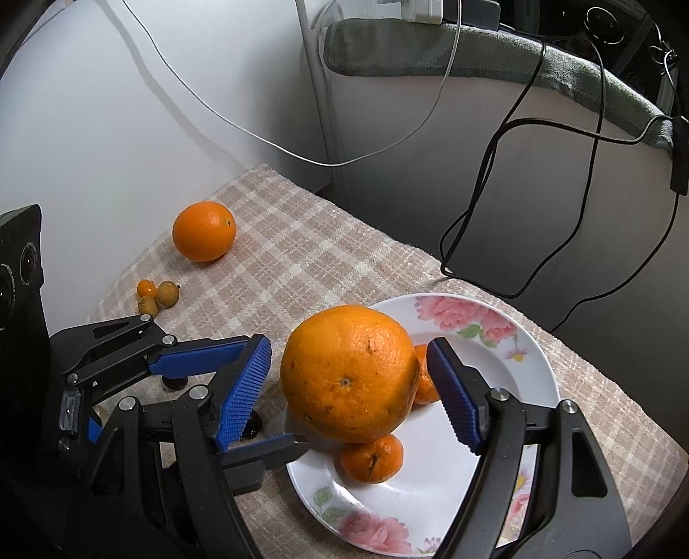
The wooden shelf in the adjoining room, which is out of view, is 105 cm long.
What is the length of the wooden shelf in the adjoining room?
105 cm.
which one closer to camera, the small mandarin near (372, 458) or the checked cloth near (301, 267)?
The small mandarin.
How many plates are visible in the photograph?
One plate.
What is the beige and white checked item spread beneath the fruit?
It is a cloth covering the surface.
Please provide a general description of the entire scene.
A black gripper with blue pads is positioned around a big orange fruit above a white plate decorated with pink flowers. Smaller orange fruits are on the plate, and more fruit rests on the checked cloth beneath it. Pale walls, a grey padded ledge and several hanging cables appear in the background.
